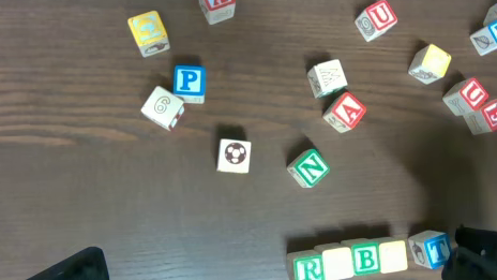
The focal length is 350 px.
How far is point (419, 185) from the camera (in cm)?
40.6
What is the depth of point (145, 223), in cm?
34.5
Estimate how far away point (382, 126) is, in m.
0.407
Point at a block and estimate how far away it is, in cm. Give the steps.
Position in the image: (147, 27)
Edges: (142, 14), (155, 52)
Size in the image = √((155 - 142)² + (52 - 14)²) = 40 px
Actual size ≈ 3.8 cm
Distance from the camera = focal length × actual size / size in the image = 350 × 3.8 / 40 = 33.2 cm
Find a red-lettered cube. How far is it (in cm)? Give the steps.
Position in the image: (347, 111)
Edges: (333, 126), (358, 101)
Size in the image = √((358 - 333)² + (126 - 101)²) = 35 px
Actual size ≈ 3.7 cm
Distance from the camera = focal length × actual size / size in the image = 350 × 3.7 / 35 = 37.0 cm
